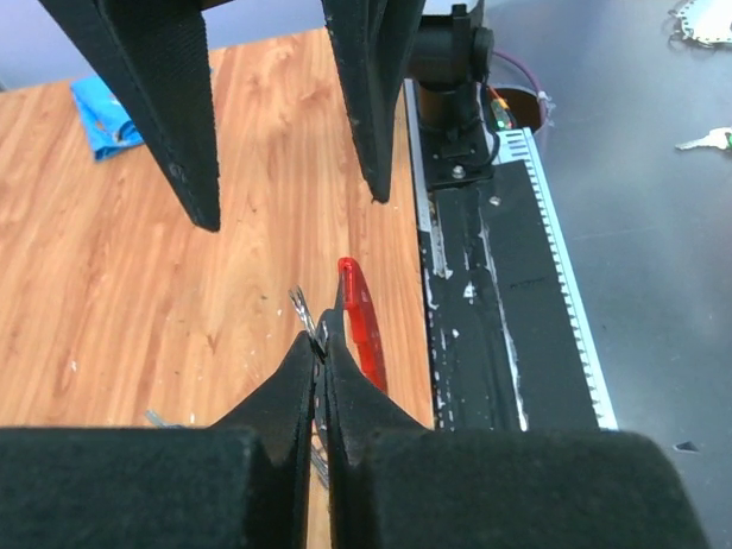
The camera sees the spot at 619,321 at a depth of forty-four centimetres.
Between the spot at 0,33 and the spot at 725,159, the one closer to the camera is the spot at 725,159.
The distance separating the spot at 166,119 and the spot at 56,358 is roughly forty-seven centimetres.
